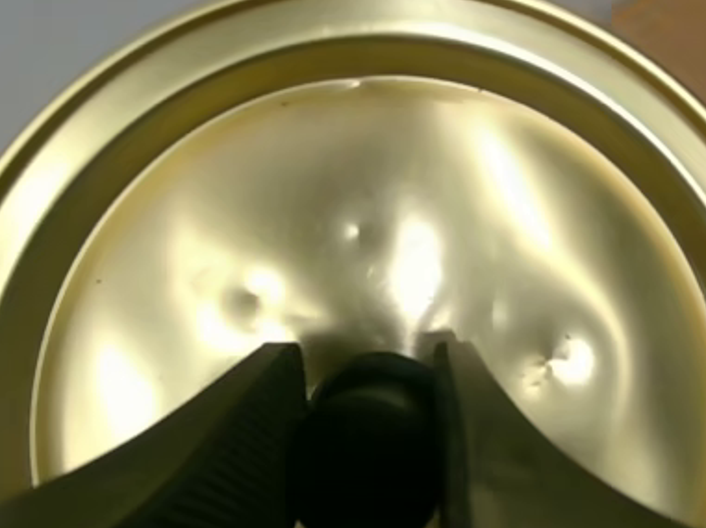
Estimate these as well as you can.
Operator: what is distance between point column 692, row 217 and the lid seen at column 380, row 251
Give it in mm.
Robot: 63 mm
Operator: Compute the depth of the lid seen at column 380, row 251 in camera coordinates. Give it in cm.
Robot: 14.8 cm
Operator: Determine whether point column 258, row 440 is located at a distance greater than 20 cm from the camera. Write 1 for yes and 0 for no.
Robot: 0
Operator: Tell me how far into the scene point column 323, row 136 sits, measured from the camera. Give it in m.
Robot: 0.151 m
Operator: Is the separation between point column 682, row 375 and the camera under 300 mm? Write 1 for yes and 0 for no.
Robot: 1
